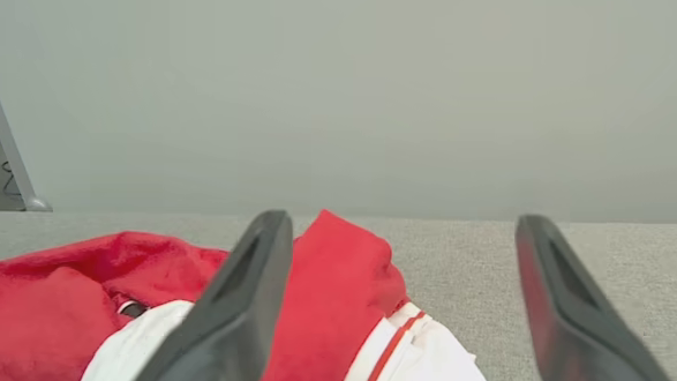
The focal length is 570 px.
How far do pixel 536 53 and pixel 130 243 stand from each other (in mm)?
426

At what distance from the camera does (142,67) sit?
0.73m

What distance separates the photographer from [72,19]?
727mm

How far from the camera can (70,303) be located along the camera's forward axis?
341mm

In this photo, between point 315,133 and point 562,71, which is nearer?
point 562,71

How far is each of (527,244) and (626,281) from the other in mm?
310

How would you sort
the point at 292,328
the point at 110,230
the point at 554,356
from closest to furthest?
the point at 554,356 < the point at 292,328 < the point at 110,230

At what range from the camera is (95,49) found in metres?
0.74

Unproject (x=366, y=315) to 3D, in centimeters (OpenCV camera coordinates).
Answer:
(1.3, 5.7, 26.1)

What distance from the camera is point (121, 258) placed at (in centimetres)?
38.5

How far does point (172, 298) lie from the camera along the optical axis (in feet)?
1.10

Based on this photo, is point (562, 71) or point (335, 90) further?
point (335, 90)

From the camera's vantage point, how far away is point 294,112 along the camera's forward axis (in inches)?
27.15

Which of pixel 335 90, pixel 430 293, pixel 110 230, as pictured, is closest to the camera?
pixel 430 293

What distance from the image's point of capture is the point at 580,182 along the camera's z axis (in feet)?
2.03

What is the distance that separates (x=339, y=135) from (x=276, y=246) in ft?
1.93

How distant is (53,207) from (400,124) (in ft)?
1.89

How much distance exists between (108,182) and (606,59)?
67.7cm

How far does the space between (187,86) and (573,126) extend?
46.3 centimetres

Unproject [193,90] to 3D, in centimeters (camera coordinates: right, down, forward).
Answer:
(-18.0, -12.5, 72.1)

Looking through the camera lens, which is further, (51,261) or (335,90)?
(335,90)

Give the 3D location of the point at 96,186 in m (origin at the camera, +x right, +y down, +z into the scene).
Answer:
(-0.351, -0.006, 0.854)

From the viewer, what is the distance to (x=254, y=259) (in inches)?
3.83
